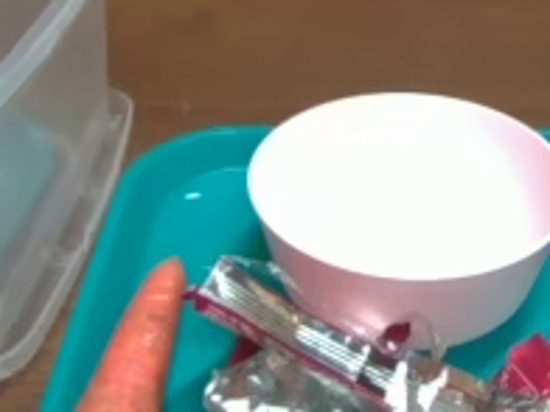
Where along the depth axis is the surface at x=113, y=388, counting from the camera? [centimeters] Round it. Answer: 29 centimeters.
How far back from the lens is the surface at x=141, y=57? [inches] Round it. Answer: 21 inches.
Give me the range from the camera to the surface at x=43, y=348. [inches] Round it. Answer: 13 inches.
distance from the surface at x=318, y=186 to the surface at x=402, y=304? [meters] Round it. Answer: 0.08 meters.
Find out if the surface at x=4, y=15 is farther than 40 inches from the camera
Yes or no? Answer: No.
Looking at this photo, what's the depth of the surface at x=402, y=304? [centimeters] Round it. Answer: 30 centimeters.
